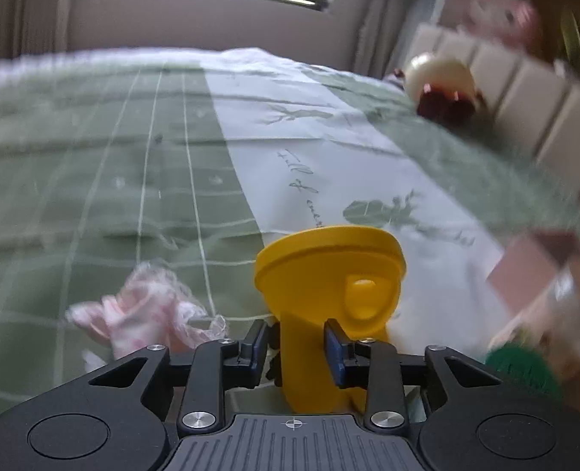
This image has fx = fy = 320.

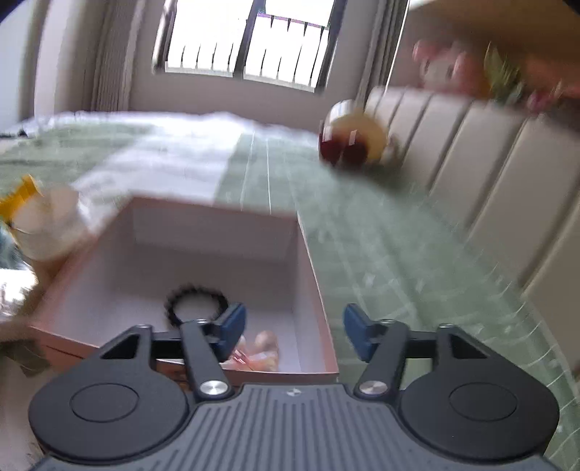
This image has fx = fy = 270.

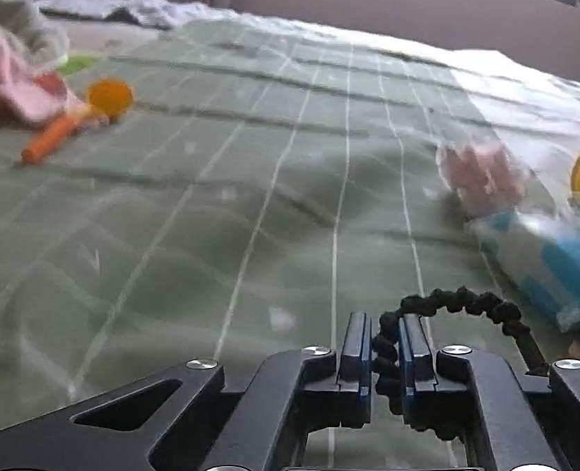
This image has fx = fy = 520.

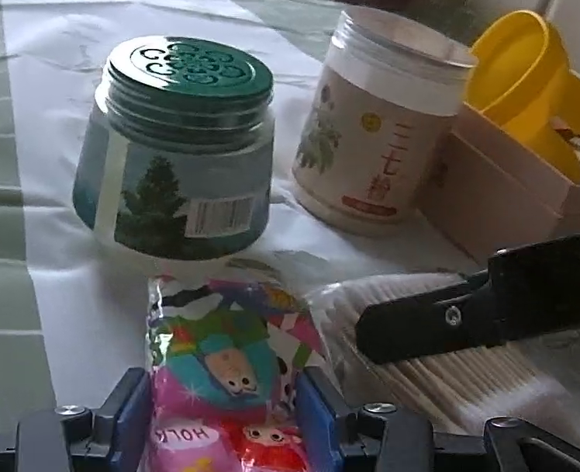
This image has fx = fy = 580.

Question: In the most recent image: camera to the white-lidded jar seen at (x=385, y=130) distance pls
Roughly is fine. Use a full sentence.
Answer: The white-lidded jar seen at (x=385, y=130) has a depth from the camera of 27 cm.

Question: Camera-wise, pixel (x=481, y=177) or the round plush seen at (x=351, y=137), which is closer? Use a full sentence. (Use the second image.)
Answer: Pixel (x=481, y=177) and the round plush seen at (x=351, y=137) differ in depth, and the closer of them is pixel (x=481, y=177).

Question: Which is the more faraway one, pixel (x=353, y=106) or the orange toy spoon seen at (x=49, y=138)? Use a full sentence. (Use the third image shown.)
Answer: Seen from the camera, of pixel (x=353, y=106) and the orange toy spoon seen at (x=49, y=138) the further one is pixel (x=353, y=106).

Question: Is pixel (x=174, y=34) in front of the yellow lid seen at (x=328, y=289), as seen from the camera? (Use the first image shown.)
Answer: no

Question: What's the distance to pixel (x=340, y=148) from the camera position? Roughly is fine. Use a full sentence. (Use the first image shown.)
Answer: The distance from the camera to pixel (x=340, y=148) is 45 cm.

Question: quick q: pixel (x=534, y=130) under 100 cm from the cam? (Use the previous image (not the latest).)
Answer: yes

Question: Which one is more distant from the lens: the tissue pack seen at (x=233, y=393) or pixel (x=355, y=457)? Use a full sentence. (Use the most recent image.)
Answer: For the tissue pack seen at (x=233, y=393) versus pixel (x=355, y=457), the deeper object is the tissue pack seen at (x=233, y=393).

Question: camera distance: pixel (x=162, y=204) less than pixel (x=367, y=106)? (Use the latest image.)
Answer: yes

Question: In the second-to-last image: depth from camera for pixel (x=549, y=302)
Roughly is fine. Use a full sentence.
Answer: Along the camera's viewing axis, pixel (x=549, y=302) is 27 cm out.

